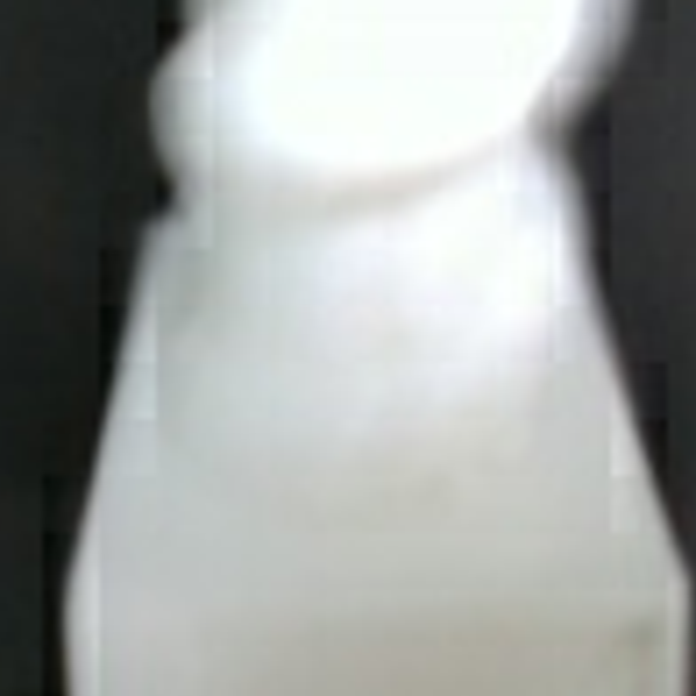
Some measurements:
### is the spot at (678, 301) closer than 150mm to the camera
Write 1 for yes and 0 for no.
1

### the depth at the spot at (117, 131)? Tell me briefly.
It's 86mm away.

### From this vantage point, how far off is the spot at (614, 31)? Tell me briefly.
I'd estimate 81mm.

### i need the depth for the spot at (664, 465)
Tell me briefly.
About 91mm.

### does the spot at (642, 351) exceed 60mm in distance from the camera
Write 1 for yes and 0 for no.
1

